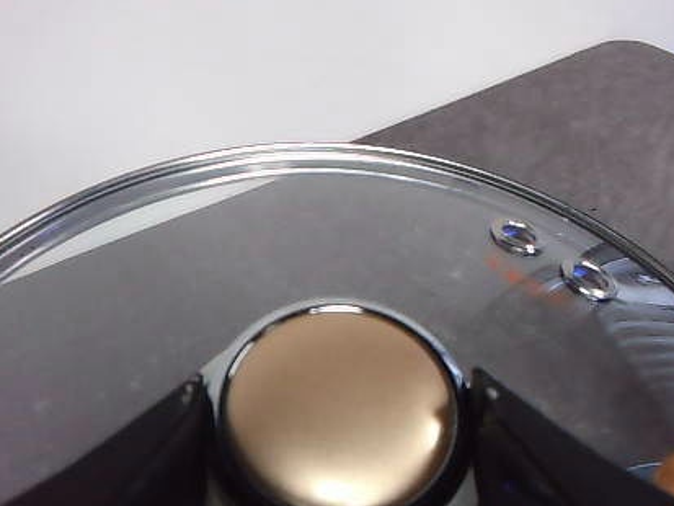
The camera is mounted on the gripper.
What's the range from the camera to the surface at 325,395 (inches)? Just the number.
4.4
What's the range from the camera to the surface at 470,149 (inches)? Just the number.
38.3
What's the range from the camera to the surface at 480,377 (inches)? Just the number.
5.0
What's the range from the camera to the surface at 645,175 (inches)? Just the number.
35.4
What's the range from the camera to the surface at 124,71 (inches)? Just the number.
29.7
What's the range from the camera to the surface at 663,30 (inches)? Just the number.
48.9
